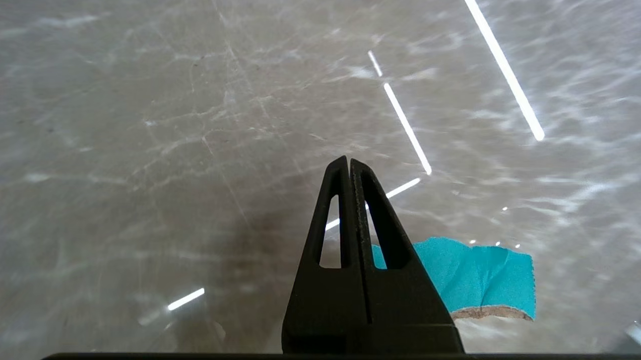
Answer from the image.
The depth of the surface at (39, 284) is 13.8 cm.
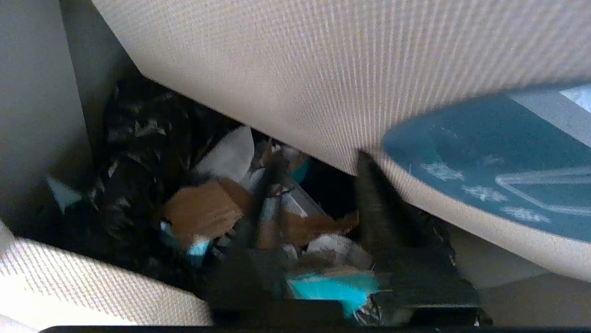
The depth of the surface at (348, 107) is 10.5 cm.
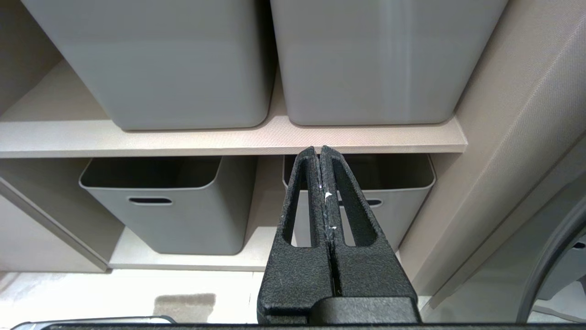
The depth of the surface at (469, 120) is 37.7 cm.
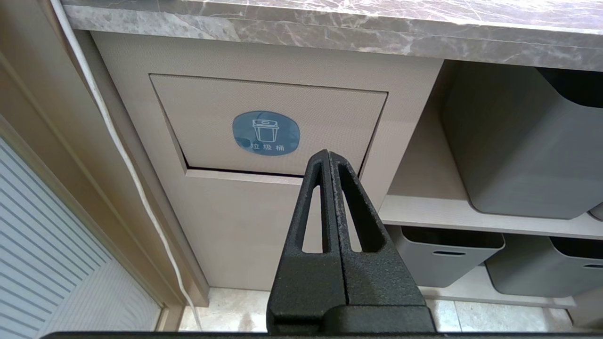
The depth of the surface at (595, 316) is 85.9 cm.
